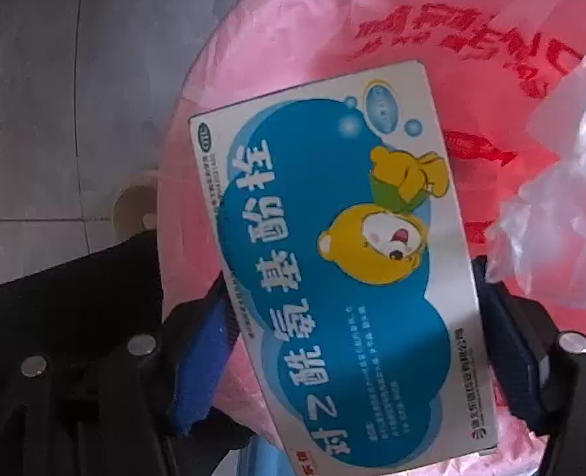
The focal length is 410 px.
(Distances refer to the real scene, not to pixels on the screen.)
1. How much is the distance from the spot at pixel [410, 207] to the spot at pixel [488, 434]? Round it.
3 inches
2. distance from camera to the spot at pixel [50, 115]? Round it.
17 inches
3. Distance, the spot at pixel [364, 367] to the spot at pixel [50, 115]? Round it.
20 inches
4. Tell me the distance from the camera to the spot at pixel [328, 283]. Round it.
4 inches
